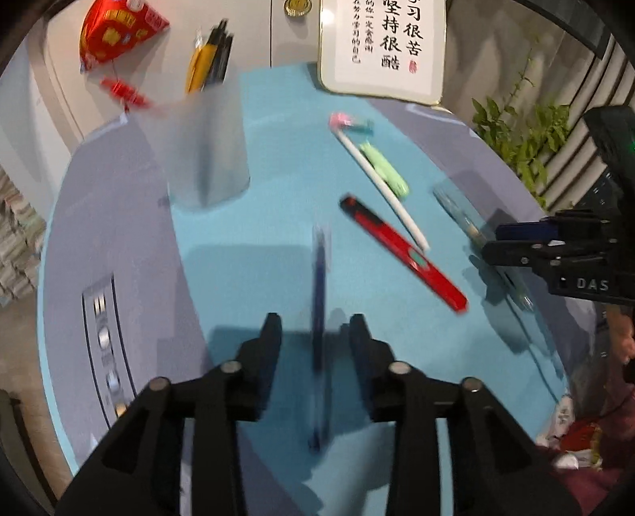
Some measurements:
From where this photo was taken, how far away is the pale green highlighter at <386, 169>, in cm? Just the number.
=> 19.4
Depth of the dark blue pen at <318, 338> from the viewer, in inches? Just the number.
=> 5.4
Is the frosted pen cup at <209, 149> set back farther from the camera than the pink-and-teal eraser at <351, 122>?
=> No
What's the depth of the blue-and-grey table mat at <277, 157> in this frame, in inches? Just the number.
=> 8.0
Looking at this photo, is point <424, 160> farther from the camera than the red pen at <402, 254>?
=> Yes
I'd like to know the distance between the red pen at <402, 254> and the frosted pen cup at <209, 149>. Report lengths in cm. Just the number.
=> 14.3
